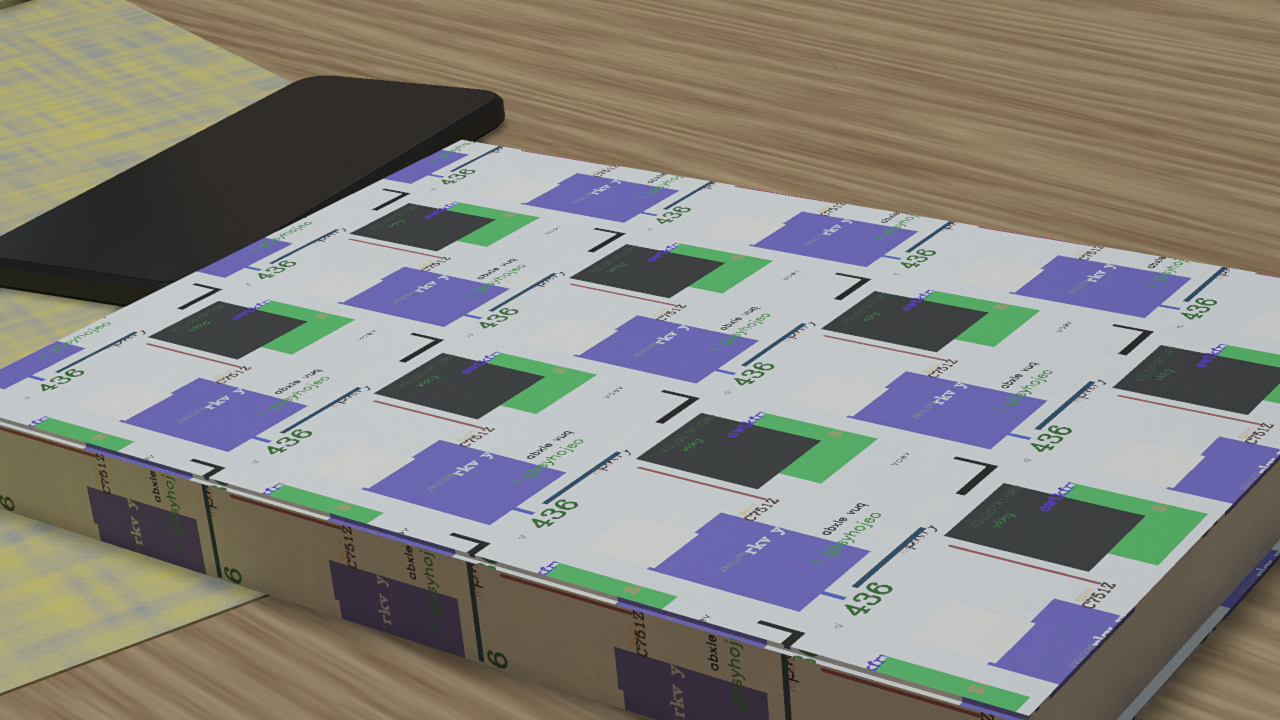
i need the depth for the phone at pixel column 237, row 184
Report lengths in centimeters. Format: JSON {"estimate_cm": 64.3}
The spot at column 364, row 53 is how far from the camera? Report lengths in centimeters. Format: JSON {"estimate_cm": 77.4}
So how far is the phone at pixel column 237, row 184 from the spot at column 842, row 346? Report lengths in centimeters. Format: JSON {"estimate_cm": 22.0}
what is distance of the spot at column 654, row 207 to the camera
Report lengths in centimeters. Format: JSON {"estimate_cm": 56.4}
Along the viewing direction, how far away is the spot at column 1042, row 347? Report lengths in centimeters. Format: JSON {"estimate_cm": 47.6}
what is distance of the spot at column 708, row 171 to the camera
Report lengths in centimeters. Format: JSON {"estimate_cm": 64.8}
